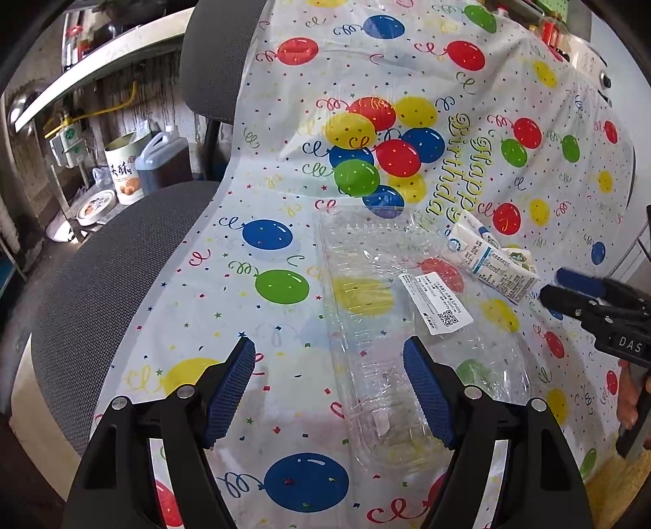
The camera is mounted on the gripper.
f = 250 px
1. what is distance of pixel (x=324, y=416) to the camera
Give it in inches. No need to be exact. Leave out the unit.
5
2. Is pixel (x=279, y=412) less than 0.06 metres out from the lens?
no
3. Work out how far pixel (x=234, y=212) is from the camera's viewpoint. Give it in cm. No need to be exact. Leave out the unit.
25
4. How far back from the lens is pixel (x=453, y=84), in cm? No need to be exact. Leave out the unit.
18
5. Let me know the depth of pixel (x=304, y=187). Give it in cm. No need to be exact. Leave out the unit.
27
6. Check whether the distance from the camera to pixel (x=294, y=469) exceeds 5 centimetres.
yes
